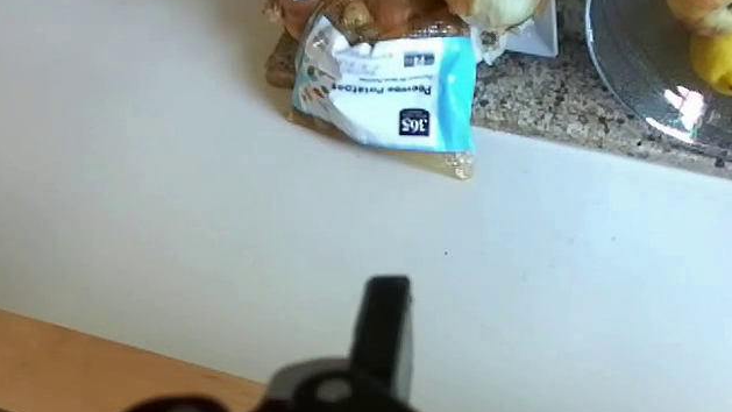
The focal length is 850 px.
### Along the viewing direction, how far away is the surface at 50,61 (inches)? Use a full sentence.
The distance from the camera to the surface at 50,61 is 38.2 in.

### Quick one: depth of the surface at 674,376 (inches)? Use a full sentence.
The distance from the camera to the surface at 674,376 comes out to 26.3 in.

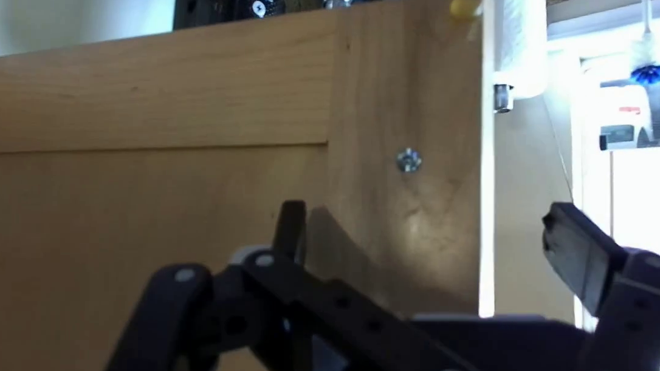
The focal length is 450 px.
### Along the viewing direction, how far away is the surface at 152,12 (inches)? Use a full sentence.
The distance from the camera to the surface at 152,12 is 33.5 in.

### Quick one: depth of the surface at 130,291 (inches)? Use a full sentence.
The distance from the camera to the surface at 130,291 comes out to 7.9 in.

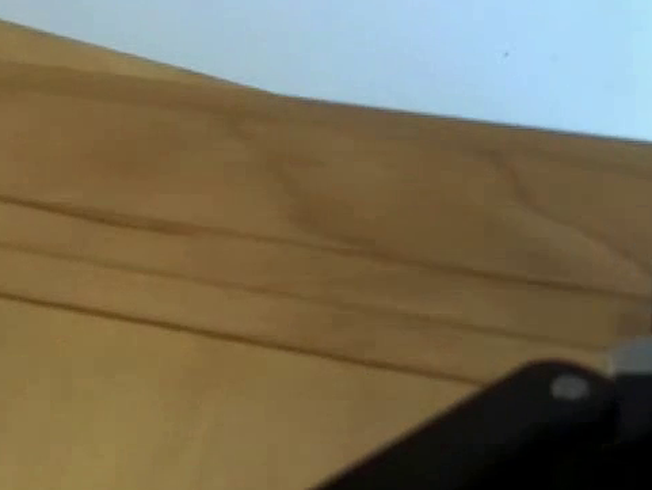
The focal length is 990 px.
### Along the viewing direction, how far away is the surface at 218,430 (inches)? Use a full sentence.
The distance from the camera to the surface at 218,430 is 10.5 in.

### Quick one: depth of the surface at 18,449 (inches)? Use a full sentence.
The distance from the camera to the surface at 18,449 comes out to 10.8 in.

